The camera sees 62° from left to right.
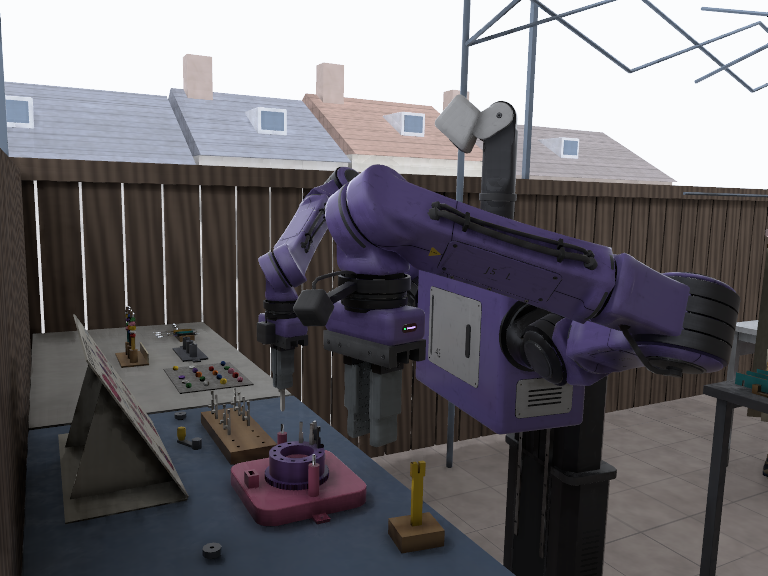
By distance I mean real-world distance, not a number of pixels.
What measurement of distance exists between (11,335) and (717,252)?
4.274 metres

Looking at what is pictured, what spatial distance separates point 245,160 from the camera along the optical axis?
13706 millimetres

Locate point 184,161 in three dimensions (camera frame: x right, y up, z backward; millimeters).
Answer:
(-4060, 2575, -13030)

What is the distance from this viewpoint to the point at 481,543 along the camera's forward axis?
2492mm

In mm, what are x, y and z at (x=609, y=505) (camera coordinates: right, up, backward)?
(996, -961, -2828)

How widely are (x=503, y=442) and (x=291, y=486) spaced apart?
8.623ft

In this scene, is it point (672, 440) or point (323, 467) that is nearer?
point (323, 467)

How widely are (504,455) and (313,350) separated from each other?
1.185 meters

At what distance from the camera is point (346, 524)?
1.040 m

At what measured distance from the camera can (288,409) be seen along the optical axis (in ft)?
5.222

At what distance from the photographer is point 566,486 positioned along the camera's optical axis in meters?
1.170

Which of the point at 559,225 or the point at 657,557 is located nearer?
the point at 657,557

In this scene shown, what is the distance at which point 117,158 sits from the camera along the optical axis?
1243.8 cm

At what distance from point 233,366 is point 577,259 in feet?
5.064

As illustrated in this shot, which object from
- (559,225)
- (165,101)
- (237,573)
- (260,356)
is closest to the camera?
(237,573)

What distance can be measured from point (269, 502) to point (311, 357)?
1.944 m

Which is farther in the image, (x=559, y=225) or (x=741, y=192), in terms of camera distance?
(x=741, y=192)

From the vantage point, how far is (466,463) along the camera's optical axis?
3243mm

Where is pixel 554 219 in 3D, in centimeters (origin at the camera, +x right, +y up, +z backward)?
(95.0, 38.2, -356.8)

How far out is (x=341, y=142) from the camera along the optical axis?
1534.0 cm

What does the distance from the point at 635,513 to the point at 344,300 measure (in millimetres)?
2618

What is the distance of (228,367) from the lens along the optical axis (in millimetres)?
1922

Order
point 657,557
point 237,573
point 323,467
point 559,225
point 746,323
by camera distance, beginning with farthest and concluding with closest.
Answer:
point 559,225, point 746,323, point 657,557, point 323,467, point 237,573
